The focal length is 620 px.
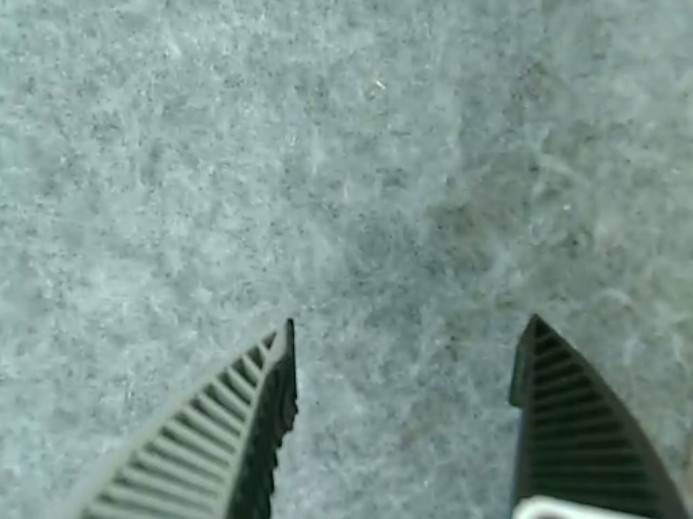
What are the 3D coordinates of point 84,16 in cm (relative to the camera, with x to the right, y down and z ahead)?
(-6.4, -5.9, 15.1)

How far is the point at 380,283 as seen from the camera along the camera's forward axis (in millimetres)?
154

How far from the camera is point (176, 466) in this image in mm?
87

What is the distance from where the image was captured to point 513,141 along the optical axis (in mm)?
154

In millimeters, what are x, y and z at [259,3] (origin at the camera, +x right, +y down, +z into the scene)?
(-21, -63, 152)

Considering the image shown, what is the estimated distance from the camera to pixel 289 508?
155mm

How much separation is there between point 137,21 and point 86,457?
0.354 ft

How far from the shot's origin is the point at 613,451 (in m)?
0.089

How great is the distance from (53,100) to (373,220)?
8.3 centimetres

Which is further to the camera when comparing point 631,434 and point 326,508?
point 326,508

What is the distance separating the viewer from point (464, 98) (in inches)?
6.02

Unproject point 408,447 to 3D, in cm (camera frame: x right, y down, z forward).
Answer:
(1.6, 4.7, 15.5)

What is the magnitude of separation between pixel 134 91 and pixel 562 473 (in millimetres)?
127

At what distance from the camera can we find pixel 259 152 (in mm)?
152

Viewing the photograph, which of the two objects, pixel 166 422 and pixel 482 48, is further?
pixel 482 48

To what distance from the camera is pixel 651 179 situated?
15.5 cm

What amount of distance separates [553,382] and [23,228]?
0.416 feet

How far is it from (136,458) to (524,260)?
0.103m

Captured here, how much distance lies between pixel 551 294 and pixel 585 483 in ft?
0.254

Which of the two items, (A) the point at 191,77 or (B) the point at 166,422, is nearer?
(B) the point at 166,422

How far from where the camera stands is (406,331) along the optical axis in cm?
15.4
